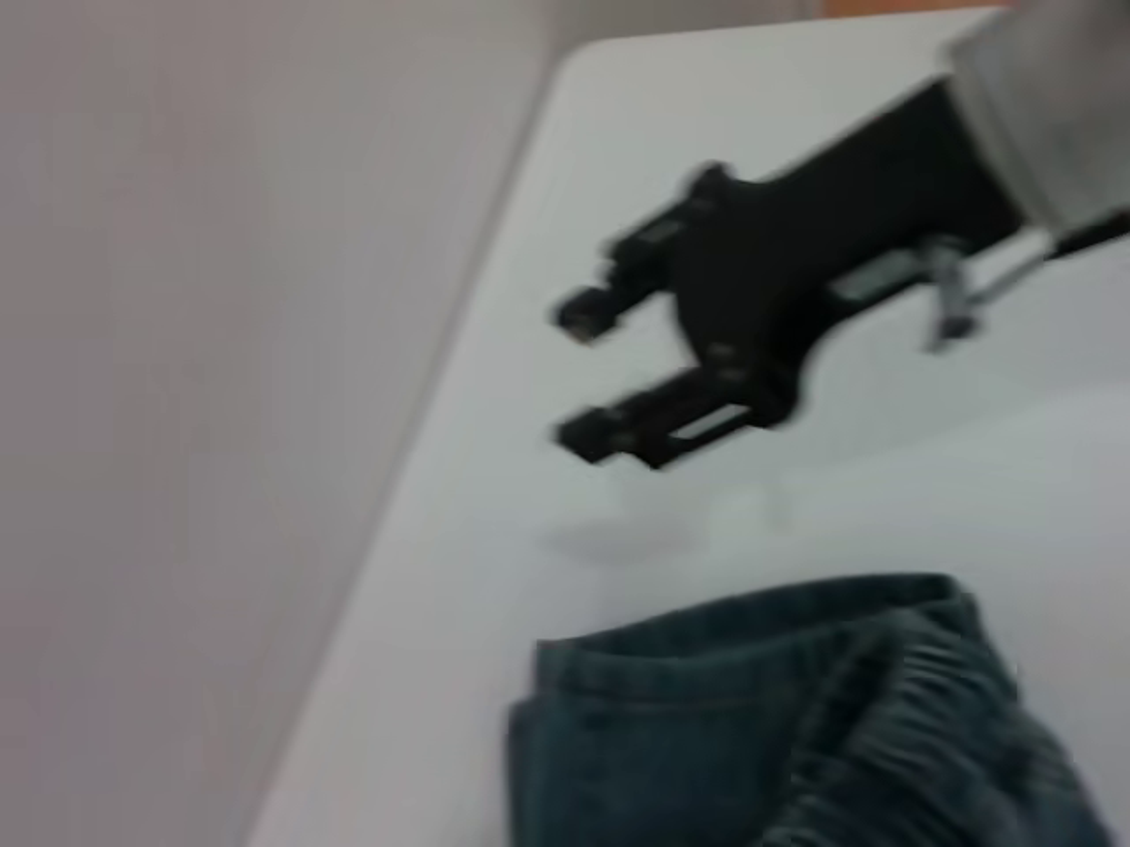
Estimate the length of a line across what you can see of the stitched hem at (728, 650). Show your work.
True size ≈ 15.7 cm
Endpoints: (545, 691), (967, 597)
Size in pixels = √((967 − 545)² + (691 − 597)²) = 432 px
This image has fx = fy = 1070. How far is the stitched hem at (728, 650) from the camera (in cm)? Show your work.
Depth = focal length × true size / size in pixels = 1070 × 15.7 / 432 = 38.9 cm
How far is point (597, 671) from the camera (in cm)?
40.4
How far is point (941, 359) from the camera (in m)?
0.459
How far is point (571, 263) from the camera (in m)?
0.553
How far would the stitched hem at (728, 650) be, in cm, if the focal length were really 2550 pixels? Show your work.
Depth = focal length × true size / size in pixels = 2550 × 15.7 / 432 = 92.7 cm
